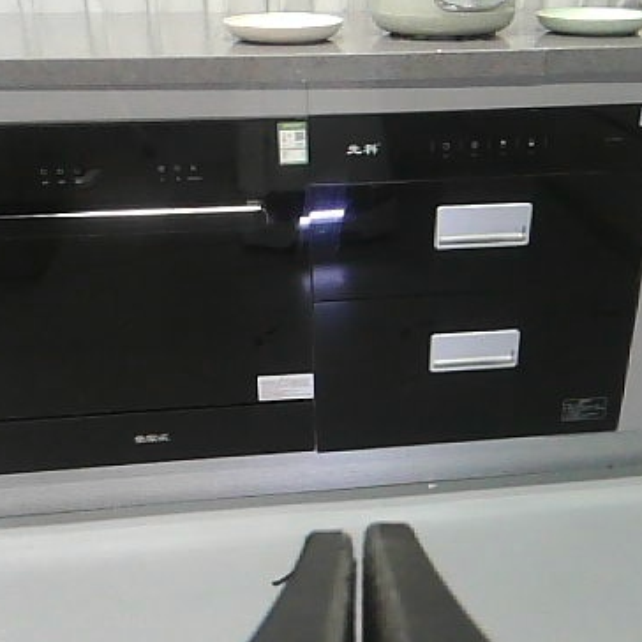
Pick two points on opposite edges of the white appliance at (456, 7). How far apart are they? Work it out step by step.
Real size ≈ 23.4 cm
Edge pixels: (369, 7), (514, 7)
Size in pixels = 514 − 369 = 145 px
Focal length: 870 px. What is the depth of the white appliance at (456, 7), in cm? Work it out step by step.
Distance = focal length × real size ÷ size in pixels = 870 × 23.4 ÷ 145 = 140.4 cm
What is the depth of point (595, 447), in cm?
170.8
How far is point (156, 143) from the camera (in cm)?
132.6
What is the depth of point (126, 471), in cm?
159.5
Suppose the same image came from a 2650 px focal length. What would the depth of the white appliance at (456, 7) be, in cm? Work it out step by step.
Distance = focal length × real size ÷ size in pixels = 2650 × 23.4 ÷ 145 = 427.7 cm
